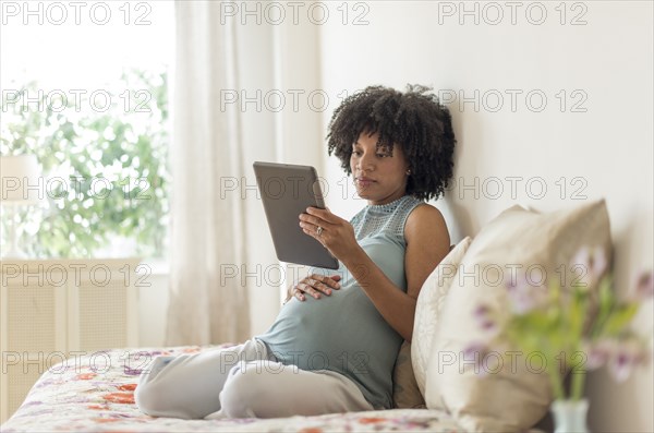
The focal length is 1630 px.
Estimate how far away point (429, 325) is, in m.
3.053
